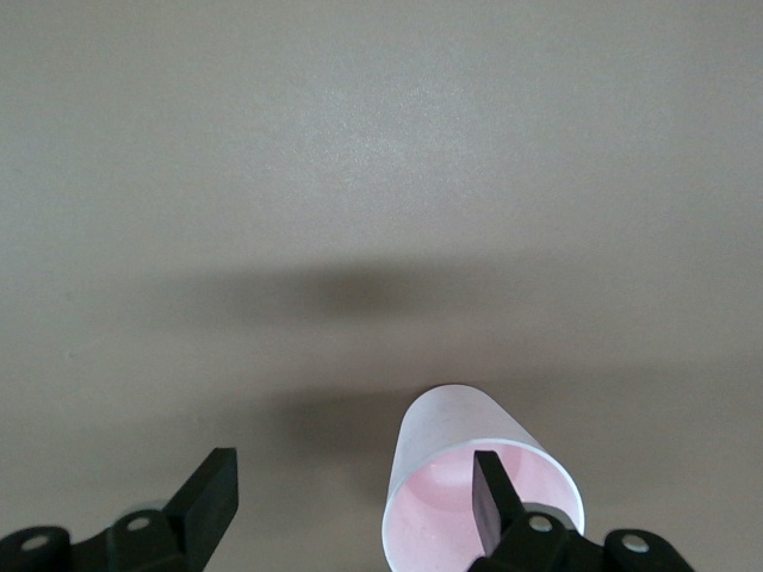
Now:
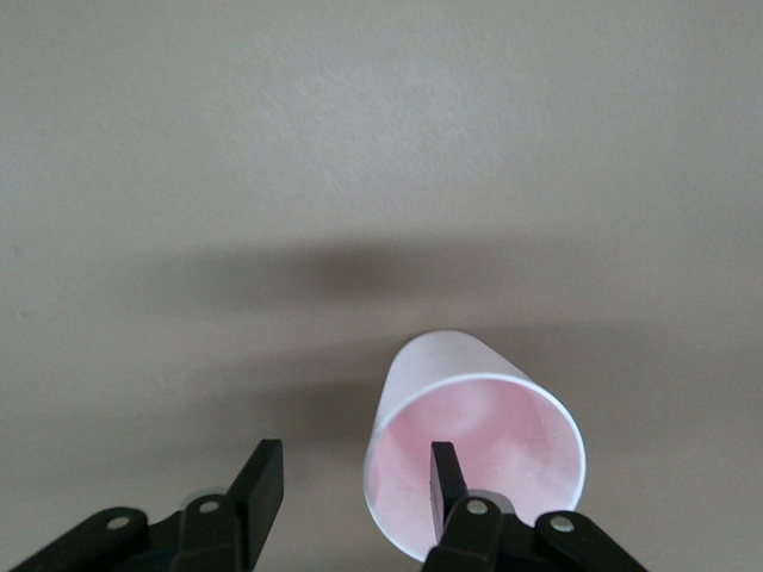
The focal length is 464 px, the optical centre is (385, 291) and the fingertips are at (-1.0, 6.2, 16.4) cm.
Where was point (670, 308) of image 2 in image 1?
[670, 344]
